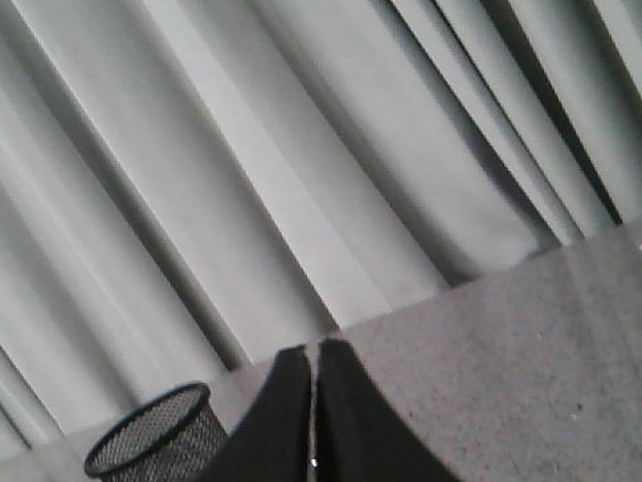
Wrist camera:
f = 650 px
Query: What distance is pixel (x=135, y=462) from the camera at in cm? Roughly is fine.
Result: 39
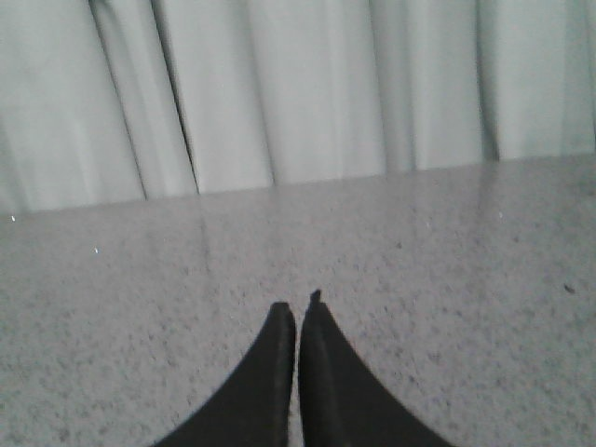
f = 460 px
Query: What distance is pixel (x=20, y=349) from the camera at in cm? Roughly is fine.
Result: 32
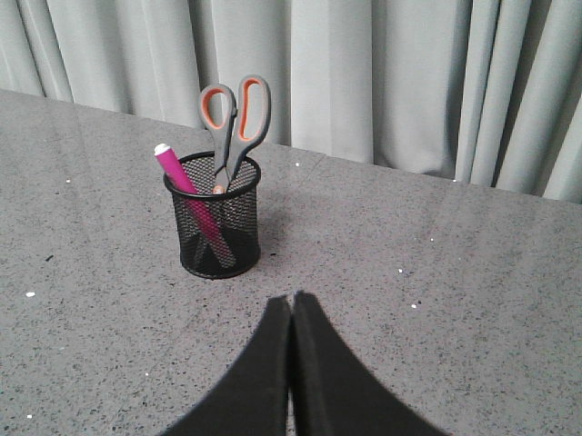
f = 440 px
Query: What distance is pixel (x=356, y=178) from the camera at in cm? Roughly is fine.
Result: 61
